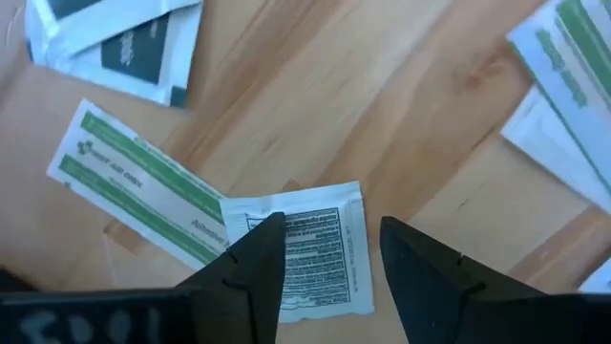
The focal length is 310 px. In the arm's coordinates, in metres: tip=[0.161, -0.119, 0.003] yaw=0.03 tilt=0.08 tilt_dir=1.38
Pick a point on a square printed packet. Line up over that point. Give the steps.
Square printed packet: at (320, 258)
Going straight down, the gripper lands at: (335, 221)
Error right in the image ≈ -0.006 m
Error up in the image ≈ -0.017 m
Image right, in the arm's axes = (cos(yaw), sin(yaw)) = (cos(0.03), sin(0.03)) = (1.000, 0.030)
Image up, in the arm's axes = (-sin(yaw), cos(yaw)) = (-0.030, 1.000)
Move = error right * image right + error up * image up = -0.006 * (1.000, 0.030) + (-0.017) * (-0.030, 1.000) = (-0.005, -0.017) m
Target = tip + move = (0.161, -0.119) + (-0.005, -0.017) = (0.156, -0.136) m
Distance to move = sqrt((-0.005)^2 + (-0.017)^2) = 0.018 m
Lined up already (within 0.02 m)? 0.018 < 0.02, so yes
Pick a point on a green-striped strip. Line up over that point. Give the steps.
Green-striped strip: at (143, 186)
Going straight down, the gripper lands at: (335, 221)
Error right in the image ≈ -0.073 m
Error up in the image ≈ 0.012 m
Image right, in the arm's axes = (cos(yaw), sin(yaw)) = (cos(0.03), sin(0.03)) = (1.000, 0.030)
Image up, in the arm's axes = (-sin(yaw), cos(yaw)) = (-0.030, 1.000)
Move = error right * image right + error up * image up = -0.073 * (1.000, 0.030) + 0.012 * (-0.030, 1.000) = (-0.073, 0.010) m
Target = tip + move = (0.161, -0.119) + (-0.073, 0.010) = (0.088, -0.109) m
Distance to move = sqrt((-0.073)^2 + 0.010^2) = 0.074 m
Lined up already (within 0.02 m)? 0.074 >= 0.02, so no
